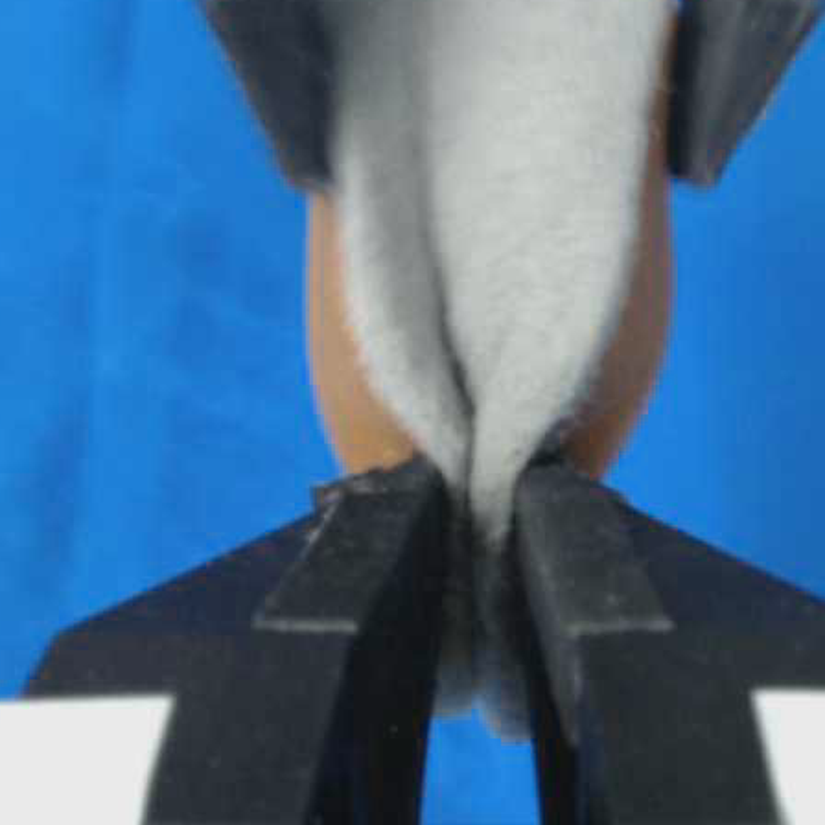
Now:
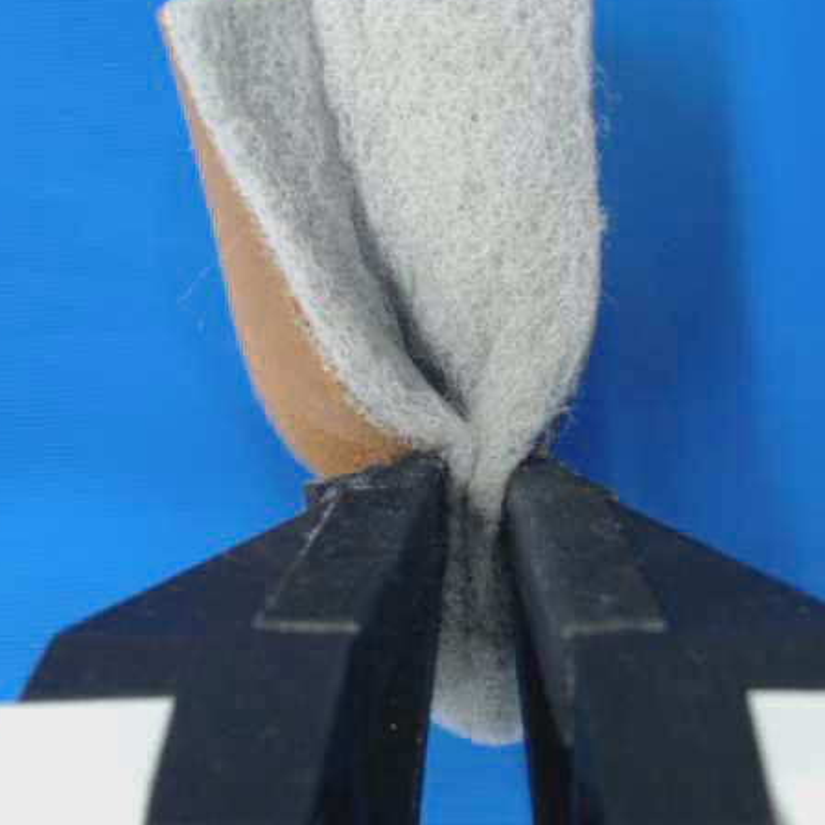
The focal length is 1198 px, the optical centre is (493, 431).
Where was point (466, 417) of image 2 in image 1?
moved
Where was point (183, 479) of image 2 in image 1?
hidden
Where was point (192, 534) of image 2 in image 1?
hidden
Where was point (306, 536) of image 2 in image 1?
on the gripper
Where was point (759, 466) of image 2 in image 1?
out of view
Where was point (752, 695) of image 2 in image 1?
on the gripper
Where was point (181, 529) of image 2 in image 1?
hidden
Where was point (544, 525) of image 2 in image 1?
on the gripper
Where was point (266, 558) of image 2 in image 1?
on the gripper
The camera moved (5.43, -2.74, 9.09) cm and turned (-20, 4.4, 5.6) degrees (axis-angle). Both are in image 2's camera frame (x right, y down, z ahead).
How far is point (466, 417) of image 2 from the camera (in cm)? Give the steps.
Same point in image 1: it moved, so can't triangulate
Depth ≈ 15.7 cm
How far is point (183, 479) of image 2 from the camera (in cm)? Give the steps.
Same point in image 1: hidden, so can't triangulate
Depth ≈ 17.6 cm
